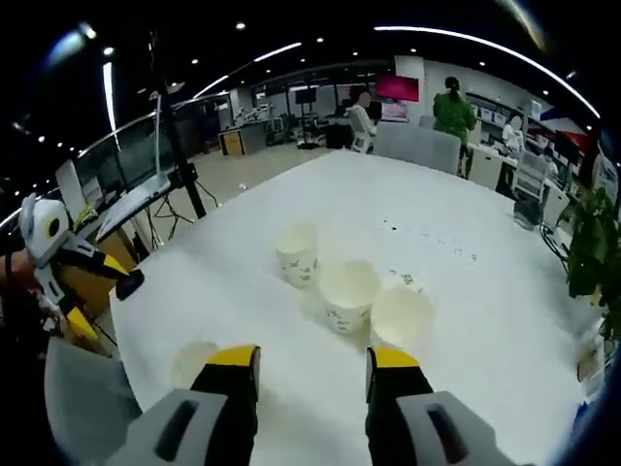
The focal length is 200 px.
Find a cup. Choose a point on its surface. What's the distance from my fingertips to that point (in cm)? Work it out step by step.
Where the fingertips would meet: pixel (328, 331), depth: about 12.8 cm
Cup: pixel (296, 252), depth: about 28.0 cm
Ahead = object depth - fingertip depth = 28.0 - 12.8 = 15.2 cm
Right of the fingertips: about -3.2 cm
Down from the fingertips: about -5.0 cm
Total distance = sqrt(ahead^2 + right^2 + down^2) = sqrt(15.2^2 + (-3.2)^2 + (-5.0)^2) = 16.3 cm
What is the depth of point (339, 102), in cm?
373.5
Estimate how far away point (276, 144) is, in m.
4.49
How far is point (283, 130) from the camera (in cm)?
437.9
